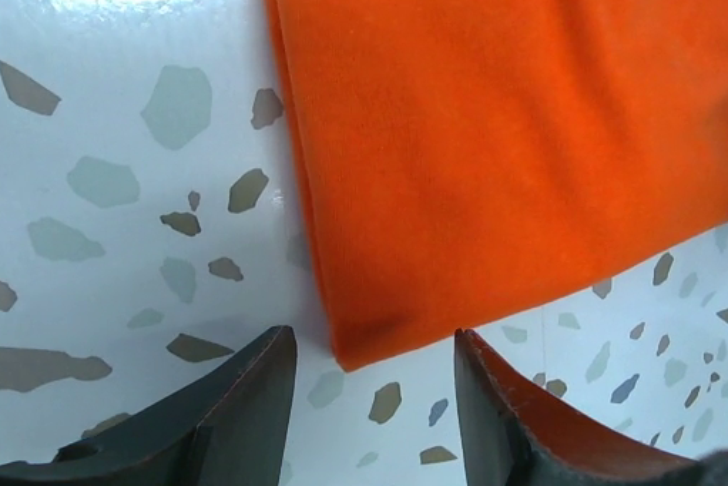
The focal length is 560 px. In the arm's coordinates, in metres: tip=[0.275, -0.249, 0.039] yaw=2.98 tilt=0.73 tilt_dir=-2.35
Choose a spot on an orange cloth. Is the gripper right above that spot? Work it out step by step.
Orange cloth: at (529, 83)
Where the gripper would land: (345, 314)
Error right in the image ≈ 0.058 m
Error up in the image ≈ 0.067 m
Image right, in the arm's axes = (cos(yaw), sin(yaw)) = (cos(2.98), sin(2.98)) = (-0.987, 0.161)
Image up, in the arm's axes = (-sin(yaw), cos(yaw)) = (-0.161, -0.987)
Move = error right * image right + error up * image up = 0.058 * (-0.987, 0.161) + 0.067 * (-0.161, -0.987) = (-0.068, -0.057) m
New position = tip + move = (0.275, -0.249) + (-0.068, -0.057) = (0.207, -0.306) m
Length of the move = sqrt((-0.068)^2 + (-0.057)^2) = 0.089 m
Lined up (within 0.02 m)? 0.089 >= 0.02, so no
